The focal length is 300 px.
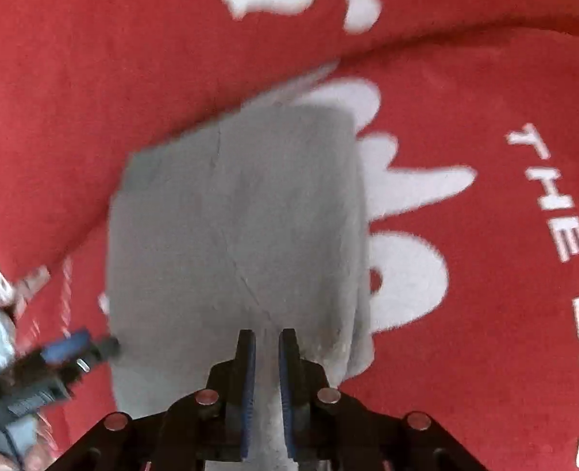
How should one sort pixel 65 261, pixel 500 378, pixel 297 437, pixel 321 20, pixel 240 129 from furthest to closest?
pixel 65 261, pixel 240 129, pixel 321 20, pixel 500 378, pixel 297 437

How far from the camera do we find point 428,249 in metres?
0.172

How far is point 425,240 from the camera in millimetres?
174

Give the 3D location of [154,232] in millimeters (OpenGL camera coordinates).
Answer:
(-111, 4, -227)

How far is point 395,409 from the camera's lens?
15.2 centimetres

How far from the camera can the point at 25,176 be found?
0.227 m

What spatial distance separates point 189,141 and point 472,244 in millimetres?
243

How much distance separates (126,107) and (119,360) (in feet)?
0.706

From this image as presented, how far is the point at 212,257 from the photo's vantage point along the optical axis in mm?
202

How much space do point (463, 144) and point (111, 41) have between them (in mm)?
256

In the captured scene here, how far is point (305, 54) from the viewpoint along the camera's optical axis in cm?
20.2

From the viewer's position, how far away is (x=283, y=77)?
0.232 metres

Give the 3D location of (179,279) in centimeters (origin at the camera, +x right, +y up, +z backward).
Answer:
(-8.0, -3.1, -20.4)

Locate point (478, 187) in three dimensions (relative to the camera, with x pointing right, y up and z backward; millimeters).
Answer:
(126, 34, -168)

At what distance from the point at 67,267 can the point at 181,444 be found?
53.8 cm

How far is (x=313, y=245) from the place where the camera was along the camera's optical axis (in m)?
0.178

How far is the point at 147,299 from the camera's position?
0.208 m

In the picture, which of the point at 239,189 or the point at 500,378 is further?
the point at 239,189

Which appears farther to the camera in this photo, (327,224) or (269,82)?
(269,82)

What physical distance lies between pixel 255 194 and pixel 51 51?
0.199 m

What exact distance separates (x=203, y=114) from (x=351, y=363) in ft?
0.774

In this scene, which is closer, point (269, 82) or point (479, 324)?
point (479, 324)

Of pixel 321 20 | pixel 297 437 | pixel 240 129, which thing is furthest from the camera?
pixel 240 129
